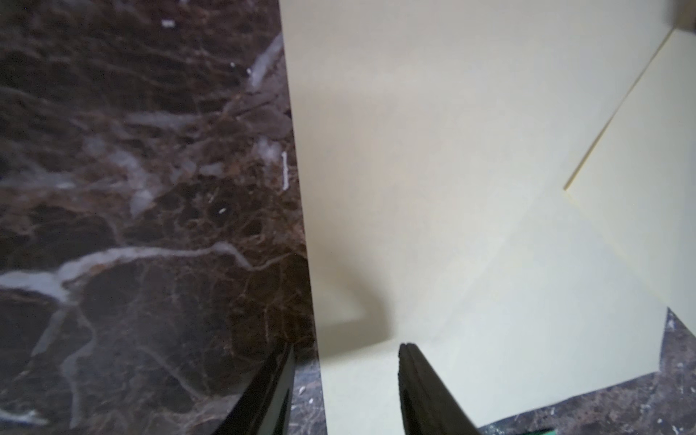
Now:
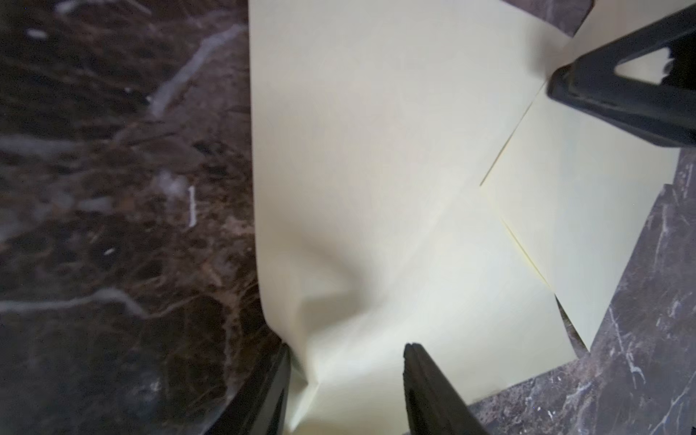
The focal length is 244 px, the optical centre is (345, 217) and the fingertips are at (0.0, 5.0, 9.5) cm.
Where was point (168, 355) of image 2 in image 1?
[267, 304]
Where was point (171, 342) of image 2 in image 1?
[270, 293]
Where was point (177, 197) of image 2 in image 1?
[273, 162]
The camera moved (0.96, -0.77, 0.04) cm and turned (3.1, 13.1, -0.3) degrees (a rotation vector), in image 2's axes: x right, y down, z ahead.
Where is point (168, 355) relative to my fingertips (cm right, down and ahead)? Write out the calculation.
Same point in image 1: (267, 304)
Lens distortion: small
With the camera's turn undone = (267, 304) rotated by (-3.1, -13.1, 0.3) degrees = (196, 329)
Shift in x = 196 - 168 = 28 px
Pixels from centre = 196 - 345 = -149 px
Depth = (focal length · move right - pixels from centre · move ahead) / shift = (244 · 0.96 - (-149) · 0.04) / 28 = (234.24 - (-5.96)) / 28 = 240.2 / 28 = 8.6 cm
Right of the camera ≈ -6.2 cm
Down from the camera ≈ 4.6 cm
Offset = (right, down, depth) - fingertips = (-6.2, 4.6, 8.6) - (0.0, 5.0, 9.5) = (-6.2, -0.4, -0.9) cm
Between the fingers? no
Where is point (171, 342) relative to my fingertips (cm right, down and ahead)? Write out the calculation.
Same point in image 1: (270, 293)
Lens distortion: small
With the camera's turn undone = (270, 293) rotated by (-3.1, -13.1, 0.3) degrees = (200, 316)
Shift in x = 200 - 171 = 29 px
Pixels from centre = 200 - 345 = -145 px
Depth = (focal length · move right - pixels from centre · move ahead) / shift = (244 · 0.96 - (-145) · 0.04) / 29 = (234.24 - (-5.8)) / 29 = 240.04 / 29 = 8.3 cm
Right of the camera ≈ -5.9 cm
Down from the camera ≈ 4.0 cm
Offset = (right, down, depth) - fingertips = (-5.9, 4.0, 8.3) - (0.0, 5.0, 9.5) = (-5.9, -1.0, -1.2) cm
Between the fingers? no
